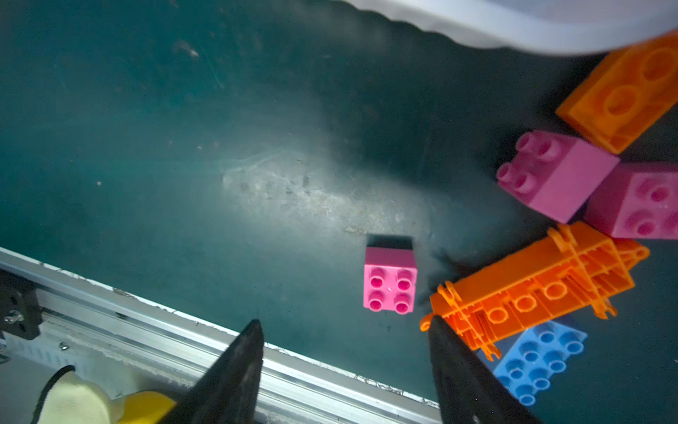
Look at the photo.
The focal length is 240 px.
<question>If paint floods the photo upward from the bottom, does the blue brick at (537, 351) stay clear of it longer than the pink brick at (556, 170)?</question>
<answer>no</answer>
<question>If the image is covered over from the bottom upward, is the blue brick at (537, 351) hidden before the pink brick at (556, 170)?</question>
<answer>yes</answer>
